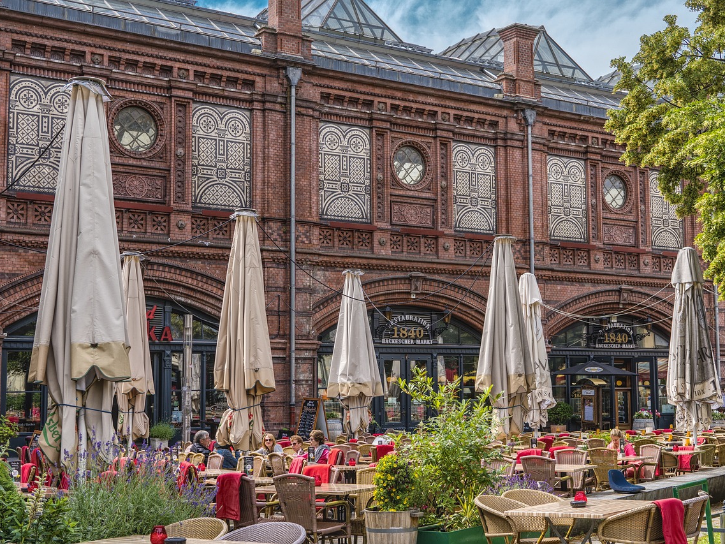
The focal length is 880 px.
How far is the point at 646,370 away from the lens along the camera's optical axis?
96.4 ft

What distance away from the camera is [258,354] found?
523 inches

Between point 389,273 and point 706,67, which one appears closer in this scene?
point 706,67

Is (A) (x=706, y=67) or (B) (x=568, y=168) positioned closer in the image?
(A) (x=706, y=67)

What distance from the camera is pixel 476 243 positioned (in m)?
26.1

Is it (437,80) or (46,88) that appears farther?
(437,80)

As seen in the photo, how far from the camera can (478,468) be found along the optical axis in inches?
305

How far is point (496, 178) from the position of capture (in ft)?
87.5

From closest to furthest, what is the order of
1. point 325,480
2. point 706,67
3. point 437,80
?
point 325,480
point 706,67
point 437,80

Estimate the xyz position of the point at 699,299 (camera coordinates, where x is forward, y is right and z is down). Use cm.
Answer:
(1623, 624, 51)

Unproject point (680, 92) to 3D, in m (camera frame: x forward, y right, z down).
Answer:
(18.03, 6.55, -3.70)

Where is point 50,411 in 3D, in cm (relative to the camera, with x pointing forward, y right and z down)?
(887, -311, 139)

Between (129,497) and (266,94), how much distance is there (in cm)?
1735

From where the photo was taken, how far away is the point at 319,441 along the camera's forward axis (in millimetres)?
14516

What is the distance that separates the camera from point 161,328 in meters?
21.6

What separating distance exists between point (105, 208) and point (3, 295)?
11.8 meters

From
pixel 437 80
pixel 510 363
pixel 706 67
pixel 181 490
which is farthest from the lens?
pixel 437 80

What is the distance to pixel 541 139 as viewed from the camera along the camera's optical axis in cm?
2744

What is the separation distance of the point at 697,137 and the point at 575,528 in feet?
27.1

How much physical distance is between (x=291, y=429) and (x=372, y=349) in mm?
4757

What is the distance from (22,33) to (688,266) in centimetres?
1554

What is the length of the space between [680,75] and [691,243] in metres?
13.1

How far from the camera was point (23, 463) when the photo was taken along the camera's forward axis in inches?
530
